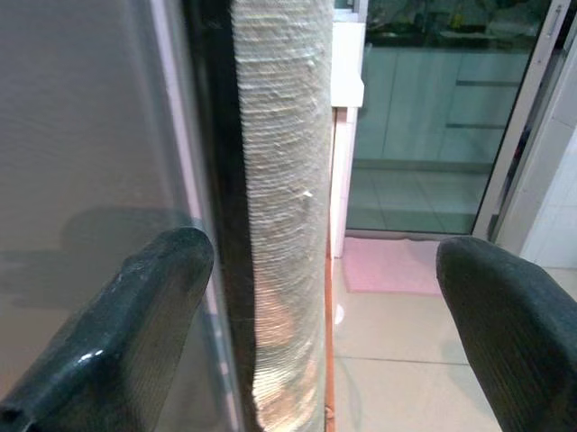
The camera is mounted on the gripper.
what is distance of the surface at x=540, y=125 to the camera
Options: 55.5 centimeters | 246.5 centimeters | 116.9 centimeters
Answer:
116.9 centimeters
In this picture, how far from the camera is the surface at x=232, y=362?
Options: 28.0 centimeters | 14.6 centimeters
Answer:
14.6 centimeters
How far would I have to move to get from the surface at x=194, y=389 to the surface at x=540, y=125 in a straight line?
Options: 995.3 centimeters | 264.1 centimeters | 136.0 centimeters | 512.7 centimeters
Answer:
136.0 centimeters
How far is the surface at x=57, y=19 from me, looking through this camera?
Options: 7.7 centimeters | 4.3 centimeters
Answer:
7.7 centimeters
If I'm looking through this camera, how far away is the surface at x=194, y=389?
Options: 31.5 centimeters | 15.6 centimeters
Answer:
15.6 centimeters
Compute the depth of the surface at x=248, y=225 in camera coordinates.
Options: 10.5 centimeters | 4.9 centimeters
Answer:
10.5 centimeters
What depth would a depth sensor at the camera report for the surface at x=86, y=209?
Options: 48.1 centimeters | 23.2 centimeters | 11.2 centimeters | 99.8 centimeters
Answer:
11.2 centimeters
Tell me how far into the scene the surface at x=246, y=297 sits, measured from the camera.
Options: 5.6 centimeters | 12.3 centimeters | 26.7 centimeters | 2.6 centimeters
Answer:
12.3 centimeters
